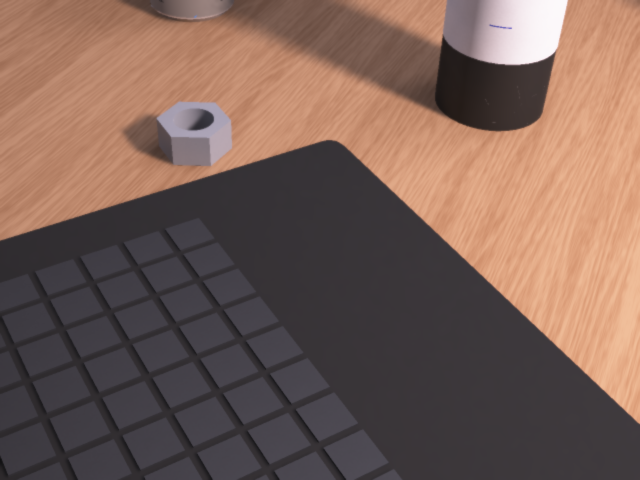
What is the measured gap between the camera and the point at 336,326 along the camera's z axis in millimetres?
358

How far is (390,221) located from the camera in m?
0.41

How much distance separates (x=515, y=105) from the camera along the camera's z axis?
1.575ft

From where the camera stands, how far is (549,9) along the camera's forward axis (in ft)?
1.47

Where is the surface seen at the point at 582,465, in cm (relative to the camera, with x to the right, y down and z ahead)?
(8.9, 7.6, 31.1)

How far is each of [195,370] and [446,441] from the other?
0.09 metres

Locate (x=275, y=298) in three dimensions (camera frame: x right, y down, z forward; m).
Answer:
(-0.018, 0.023, 0.369)

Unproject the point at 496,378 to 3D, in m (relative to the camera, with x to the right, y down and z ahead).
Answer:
(0.065, 0.051, 0.340)

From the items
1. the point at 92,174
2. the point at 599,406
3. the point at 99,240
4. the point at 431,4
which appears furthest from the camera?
the point at 431,4

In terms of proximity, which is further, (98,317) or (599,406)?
(98,317)

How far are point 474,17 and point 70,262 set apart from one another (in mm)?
228

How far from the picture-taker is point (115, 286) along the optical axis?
1.213 feet

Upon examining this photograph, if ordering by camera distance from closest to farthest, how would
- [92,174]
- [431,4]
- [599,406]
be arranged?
[599,406] → [92,174] → [431,4]

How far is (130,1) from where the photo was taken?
59.2cm

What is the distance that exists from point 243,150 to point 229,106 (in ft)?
0.14

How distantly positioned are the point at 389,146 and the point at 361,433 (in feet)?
0.64

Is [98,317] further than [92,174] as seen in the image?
No

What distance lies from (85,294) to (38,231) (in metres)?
0.05

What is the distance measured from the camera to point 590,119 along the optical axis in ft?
1.65

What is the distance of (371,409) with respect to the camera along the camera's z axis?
0.33 meters

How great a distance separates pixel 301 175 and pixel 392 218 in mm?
51

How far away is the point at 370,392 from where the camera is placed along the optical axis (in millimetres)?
333

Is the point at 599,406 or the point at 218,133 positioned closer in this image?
the point at 599,406
